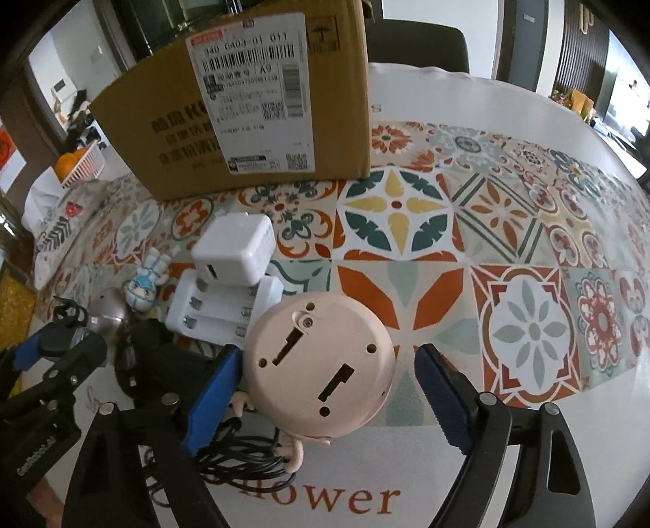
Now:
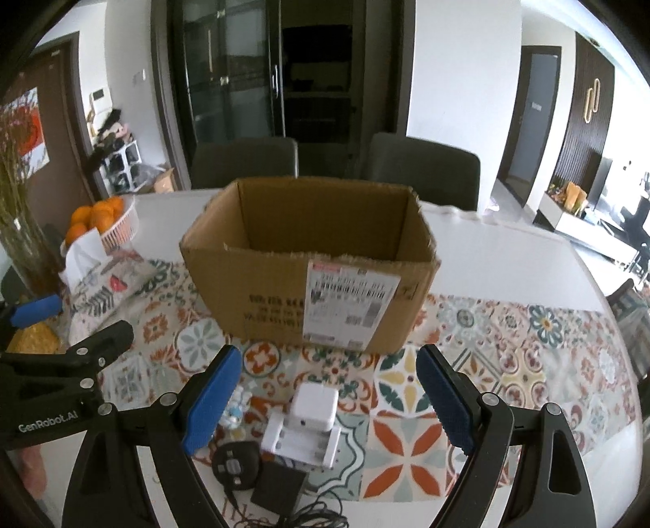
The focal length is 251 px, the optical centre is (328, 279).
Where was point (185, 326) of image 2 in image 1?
[126, 218]
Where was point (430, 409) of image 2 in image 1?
[436, 247]
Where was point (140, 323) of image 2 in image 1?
[92, 237]
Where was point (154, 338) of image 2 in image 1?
[99, 243]
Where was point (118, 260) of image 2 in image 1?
[73, 188]
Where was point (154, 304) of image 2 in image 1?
[105, 215]
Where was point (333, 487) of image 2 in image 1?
hidden
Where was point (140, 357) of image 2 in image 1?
[86, 268]
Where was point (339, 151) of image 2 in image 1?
hidden
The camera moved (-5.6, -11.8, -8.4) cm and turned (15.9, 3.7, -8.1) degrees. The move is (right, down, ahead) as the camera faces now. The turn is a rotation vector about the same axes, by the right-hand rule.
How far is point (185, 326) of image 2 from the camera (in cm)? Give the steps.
Same point in image 1: (126, 218)
Lens distortion: too large to triangulate
Estimated depth ≈ 31.9 cm
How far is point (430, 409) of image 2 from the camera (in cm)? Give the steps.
Same point in image 1: (436, 247)
Lens distortion: too large to triangulate
Estimated depth ≈ 24.5 cm
